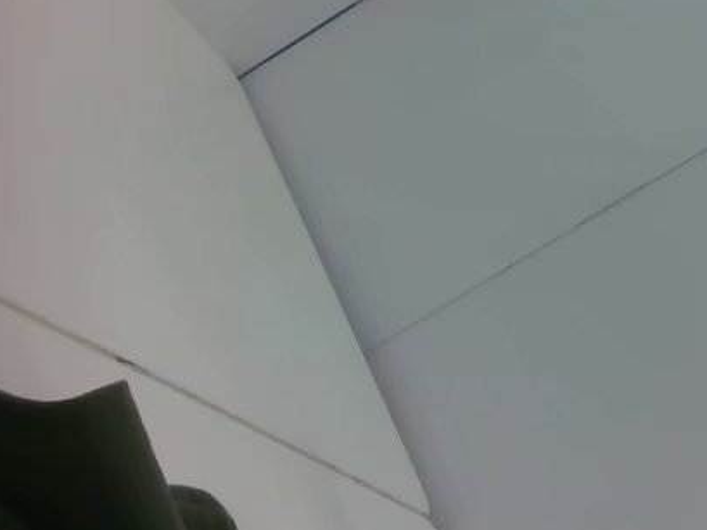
Prompt: How far into the scene is the spot at 460,252, counting from the camera?
Response: Approximately 101.7 centimeters.

Prompt: Is the spot at 529,432 less than 220 centimeters from the camera?
Response: Yes

Prompt: Give the depth of the spot at 671,116 relative to the camera.
Response: Estimated at 98.4 centimeters.

Prompt: Find out if the spot at 496,47 is farther than 67 centimeters from the camera
Response: Yes

Prompt: What's the distance from my viewpoint to the spot at 496,121?
Response: Around 105.6 centimeters.

Prompt: Determine the distance from the spot at 529,432 to the spot at 460,252.
Response: 19.3 centimeters or so.

Prompt: distance from camera to the spot at 598,171?
Response: Around 99.2 centimeters.

